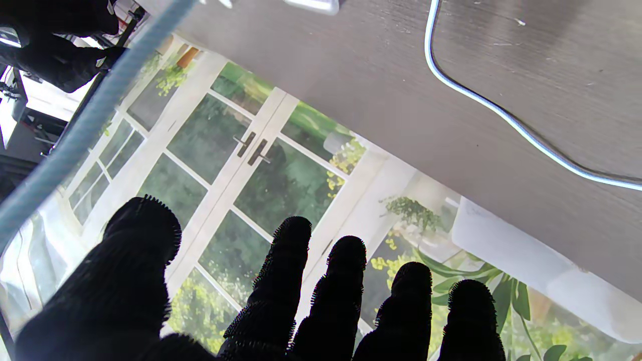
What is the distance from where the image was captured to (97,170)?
812mm

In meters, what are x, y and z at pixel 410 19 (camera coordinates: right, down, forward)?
(0.063, -0.113, 0.179)

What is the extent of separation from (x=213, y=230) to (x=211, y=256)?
0.061 m

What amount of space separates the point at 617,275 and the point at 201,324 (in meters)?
0.737

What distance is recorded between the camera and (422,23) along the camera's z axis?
0.175m

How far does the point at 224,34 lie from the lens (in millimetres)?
534

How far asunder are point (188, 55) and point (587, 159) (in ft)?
2.792

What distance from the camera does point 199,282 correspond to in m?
0.656

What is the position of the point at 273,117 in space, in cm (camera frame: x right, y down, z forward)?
(-9.4, -17.3, 63.7)

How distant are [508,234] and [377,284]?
24.0cm

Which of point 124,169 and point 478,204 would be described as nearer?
point 478,204

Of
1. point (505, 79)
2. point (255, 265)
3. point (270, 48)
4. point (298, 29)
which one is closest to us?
point (505, 79)

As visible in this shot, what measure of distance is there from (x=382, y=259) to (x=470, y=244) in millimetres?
155

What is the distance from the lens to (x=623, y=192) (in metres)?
0.187

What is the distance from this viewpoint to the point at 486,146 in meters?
0.261

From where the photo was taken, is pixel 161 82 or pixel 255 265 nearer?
pixel 255 265

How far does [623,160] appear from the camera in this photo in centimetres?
16.3

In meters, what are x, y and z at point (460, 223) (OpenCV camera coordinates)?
(0.257, 0.055, 0.479)

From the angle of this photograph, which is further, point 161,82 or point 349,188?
point 161,82

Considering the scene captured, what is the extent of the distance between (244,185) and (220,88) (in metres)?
0.262

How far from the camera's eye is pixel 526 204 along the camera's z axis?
0.317 metres

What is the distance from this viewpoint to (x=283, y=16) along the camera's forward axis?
0.303m

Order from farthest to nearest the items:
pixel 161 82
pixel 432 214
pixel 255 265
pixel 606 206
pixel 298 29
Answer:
1. pixel 161 82
2. pixel 255 265
3. pixel 432 214
4. pixel 298 29
5. pixel 606 206
